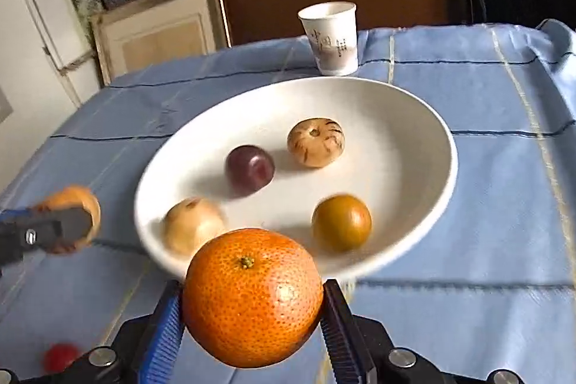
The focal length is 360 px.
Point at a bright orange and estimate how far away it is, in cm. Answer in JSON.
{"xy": [253, 291], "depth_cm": 10.3}
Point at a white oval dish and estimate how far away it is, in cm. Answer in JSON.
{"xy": [397, 160], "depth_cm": 28.1}
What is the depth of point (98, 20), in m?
1.39
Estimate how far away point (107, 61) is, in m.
1.45
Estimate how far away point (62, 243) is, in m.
0.16
